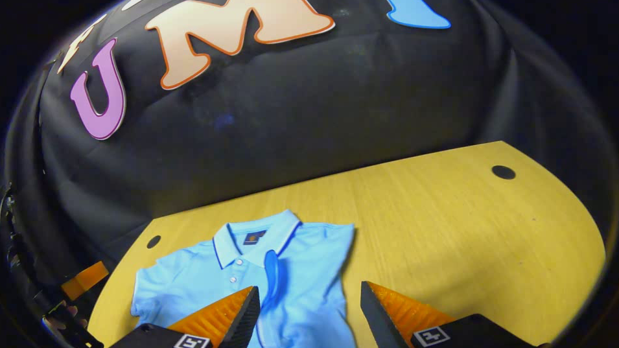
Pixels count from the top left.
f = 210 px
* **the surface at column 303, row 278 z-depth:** 21.5 cm
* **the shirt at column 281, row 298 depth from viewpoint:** 19.5 cm
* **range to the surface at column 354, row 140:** 40.5 cm
